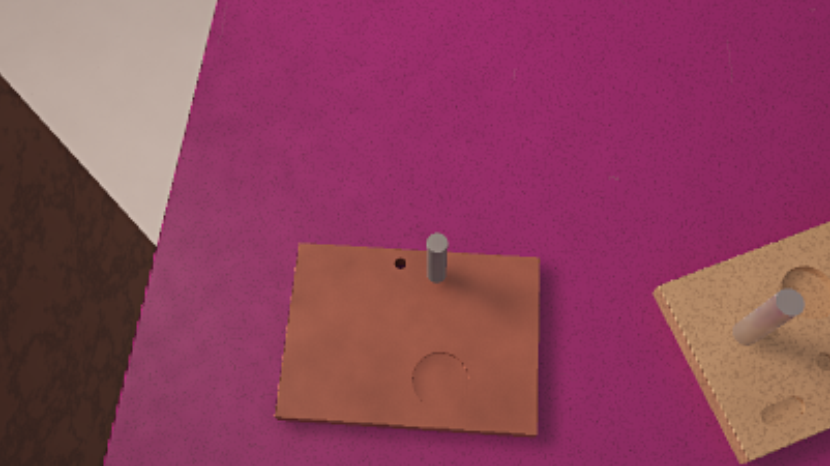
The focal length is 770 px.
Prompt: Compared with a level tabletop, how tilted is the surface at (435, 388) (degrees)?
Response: 0

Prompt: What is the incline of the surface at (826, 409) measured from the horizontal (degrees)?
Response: 0

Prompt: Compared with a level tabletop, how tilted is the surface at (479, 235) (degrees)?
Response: 0

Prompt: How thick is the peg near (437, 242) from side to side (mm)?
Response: 13

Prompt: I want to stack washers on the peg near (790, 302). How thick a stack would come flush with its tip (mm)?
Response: 67

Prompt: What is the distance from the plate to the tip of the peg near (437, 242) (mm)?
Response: 56

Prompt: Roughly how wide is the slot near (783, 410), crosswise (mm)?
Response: 12

